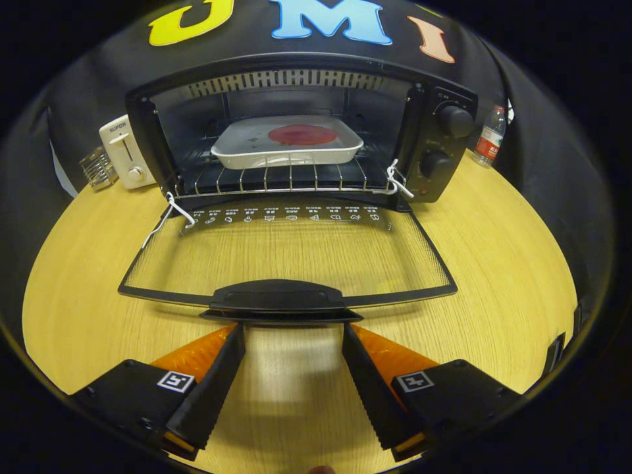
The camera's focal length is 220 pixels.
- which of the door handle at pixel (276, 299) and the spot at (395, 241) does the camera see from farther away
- the spot at (395, 241)
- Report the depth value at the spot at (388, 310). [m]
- 0.164 m
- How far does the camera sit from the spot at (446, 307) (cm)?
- 16.5 cm
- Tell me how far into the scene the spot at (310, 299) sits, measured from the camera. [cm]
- 12.2 cm
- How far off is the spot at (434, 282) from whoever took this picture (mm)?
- 133 mm
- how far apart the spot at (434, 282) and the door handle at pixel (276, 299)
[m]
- 0.108 m
